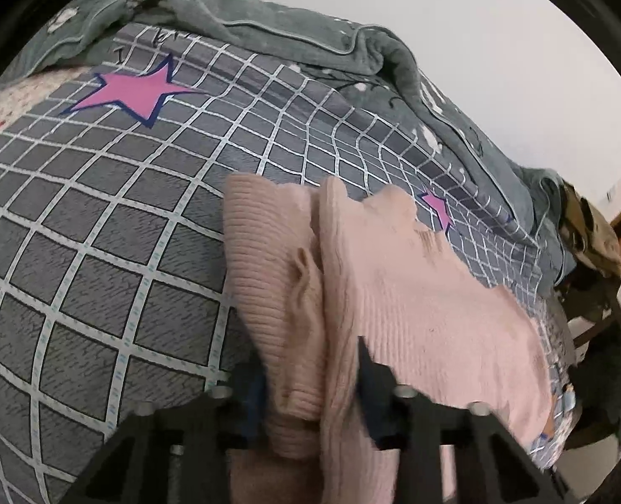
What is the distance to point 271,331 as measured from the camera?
10.0cm

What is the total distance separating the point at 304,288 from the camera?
111 millimetres

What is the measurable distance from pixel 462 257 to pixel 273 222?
34.7cm

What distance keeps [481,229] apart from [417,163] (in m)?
0.236

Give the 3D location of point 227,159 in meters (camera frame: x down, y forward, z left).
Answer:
(-0.080, 0.201, 0.070)

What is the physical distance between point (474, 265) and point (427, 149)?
213 millimetres

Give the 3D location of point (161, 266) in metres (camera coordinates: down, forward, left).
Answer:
(0.006, 0.115, 0.075)

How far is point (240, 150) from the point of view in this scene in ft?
0.720

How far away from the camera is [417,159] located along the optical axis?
16.16 inches

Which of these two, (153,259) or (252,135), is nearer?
(153,259)

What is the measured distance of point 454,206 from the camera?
17.83 inches

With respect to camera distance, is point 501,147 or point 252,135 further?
point 501,147

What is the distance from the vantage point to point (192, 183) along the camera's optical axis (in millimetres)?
160

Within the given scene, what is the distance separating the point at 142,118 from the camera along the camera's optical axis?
0.179 m

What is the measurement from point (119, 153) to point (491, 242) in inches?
26.65

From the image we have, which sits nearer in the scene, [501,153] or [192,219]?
[192,219]

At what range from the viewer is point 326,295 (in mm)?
113

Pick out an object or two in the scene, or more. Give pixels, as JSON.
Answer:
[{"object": "pink ribbed knit sweater", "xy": [420, 297]}]
